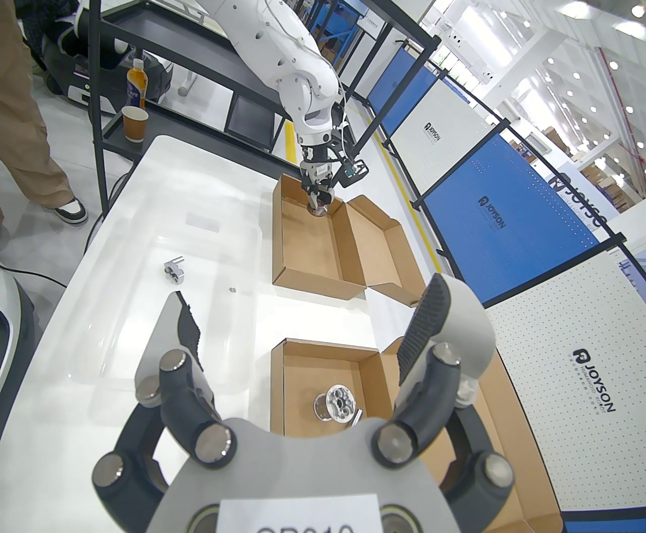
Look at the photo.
Which has more distance from the camera: pixel (x=471, y=173) or pixel (x=246, y=341)?
Pixel (x=471, y=173)
From where the camera stands, is pixel (x=458, y=111) or pixel (x=270, y=191) closer?
Pixel (x=270, y=191)
Estimate the camera's range to pixel (x=557, y=229).
1.72 m
how much deeper in the frame is pixel (x=494, y=289) than pixel (x=179, y=220)
1.50 m
